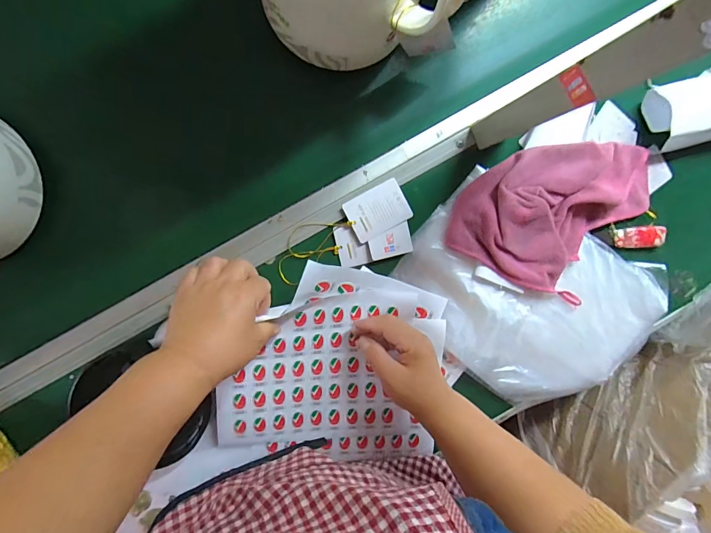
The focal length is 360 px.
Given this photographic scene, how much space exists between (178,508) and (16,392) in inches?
9.25

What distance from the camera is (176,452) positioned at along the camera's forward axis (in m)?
0.407

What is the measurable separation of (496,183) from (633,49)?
203mm

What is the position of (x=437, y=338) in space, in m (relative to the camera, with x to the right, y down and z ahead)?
(0.101, 0.088, 0.443)

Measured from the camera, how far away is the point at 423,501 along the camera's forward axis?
25.2cm

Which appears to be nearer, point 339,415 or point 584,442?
point 339,415

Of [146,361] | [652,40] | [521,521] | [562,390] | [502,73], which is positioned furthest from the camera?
[562,390]

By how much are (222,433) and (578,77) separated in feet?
1.559

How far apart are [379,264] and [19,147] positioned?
0.383 metres

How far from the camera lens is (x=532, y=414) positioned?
57.9 cm

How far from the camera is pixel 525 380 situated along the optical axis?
461mm

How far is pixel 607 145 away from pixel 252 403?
514 millimetres

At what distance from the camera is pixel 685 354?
477 mm

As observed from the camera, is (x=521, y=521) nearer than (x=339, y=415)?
Yes

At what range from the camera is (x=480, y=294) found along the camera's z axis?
438 mm

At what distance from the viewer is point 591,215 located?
1.434 feet

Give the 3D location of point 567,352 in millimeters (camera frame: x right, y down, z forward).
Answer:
(273, 111, 464)

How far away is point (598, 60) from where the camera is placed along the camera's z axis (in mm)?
229

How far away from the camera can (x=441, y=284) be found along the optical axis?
43.4cm

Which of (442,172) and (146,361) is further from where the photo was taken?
(442,172)

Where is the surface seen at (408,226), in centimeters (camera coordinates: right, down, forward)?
(6.2, -4.6, 42.0)

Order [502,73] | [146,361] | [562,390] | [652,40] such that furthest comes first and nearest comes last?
[562,390] → [502,73] → [146,361] → [652,40]

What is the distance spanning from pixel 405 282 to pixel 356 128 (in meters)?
0.187
